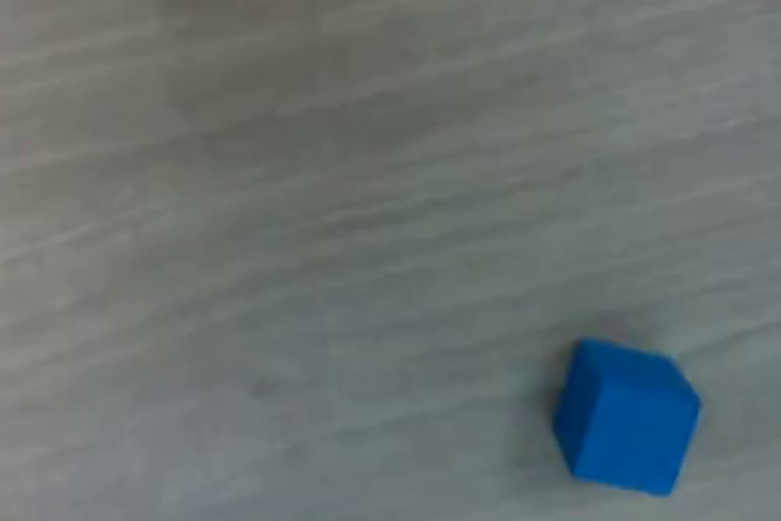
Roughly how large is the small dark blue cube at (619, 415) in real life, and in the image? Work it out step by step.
Actual size ≈ 3.3 cm
Edges: (560, 402), (692, 433)
Size in the image = sqrt((692 - 560)^2 + (433 - 402)^2) = 136 px
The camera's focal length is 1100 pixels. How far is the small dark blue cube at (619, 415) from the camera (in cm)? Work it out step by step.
Distance = focal length * actual size / size in the image = 1100 * 3.3 / 136 = 26.7 cm
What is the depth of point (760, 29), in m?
0.259
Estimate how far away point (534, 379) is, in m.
0.281
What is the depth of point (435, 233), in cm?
26.6
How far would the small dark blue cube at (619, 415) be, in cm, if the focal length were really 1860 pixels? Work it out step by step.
Distance = focal length * actual size / size in the image = 1860 * 3.3 / 136 = 45.1 cm
